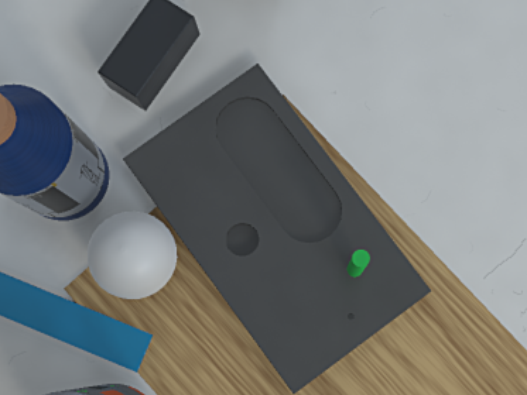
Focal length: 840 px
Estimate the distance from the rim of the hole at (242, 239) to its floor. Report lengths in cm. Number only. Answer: 0.8
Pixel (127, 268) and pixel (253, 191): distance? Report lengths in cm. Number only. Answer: 10.3
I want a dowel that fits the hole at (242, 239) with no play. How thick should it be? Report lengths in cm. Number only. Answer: 2.2
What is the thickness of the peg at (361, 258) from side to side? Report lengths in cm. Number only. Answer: 1.0
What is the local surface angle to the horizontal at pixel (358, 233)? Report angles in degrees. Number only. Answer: 0
